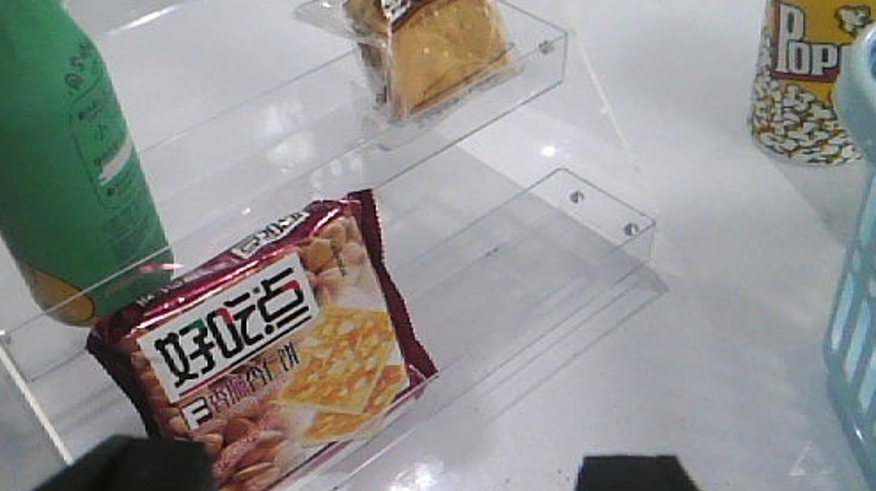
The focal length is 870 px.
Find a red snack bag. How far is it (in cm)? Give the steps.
Location: (272, 357)
Opposite edges: (147, 429), (394, 287)
Apparent size = √((394 − 147)² + (429 − 287)²) = 285 px
True size ≈ 13.6 cm
Distance = focal length × true size ÷ apparent size = 870 × 13.6 ÷ 285 = 41.5 cm
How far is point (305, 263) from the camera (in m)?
0.393
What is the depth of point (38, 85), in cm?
31.9
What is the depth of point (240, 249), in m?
0.395
